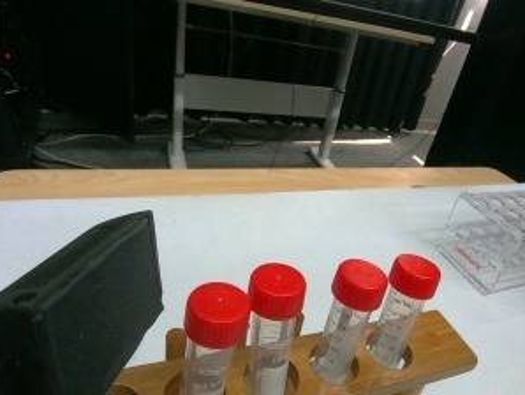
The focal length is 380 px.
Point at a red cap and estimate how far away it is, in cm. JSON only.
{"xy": [217, 304], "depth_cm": 12.2}
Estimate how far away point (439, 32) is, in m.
1.297
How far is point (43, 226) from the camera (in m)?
0.325
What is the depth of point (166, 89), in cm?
204.7
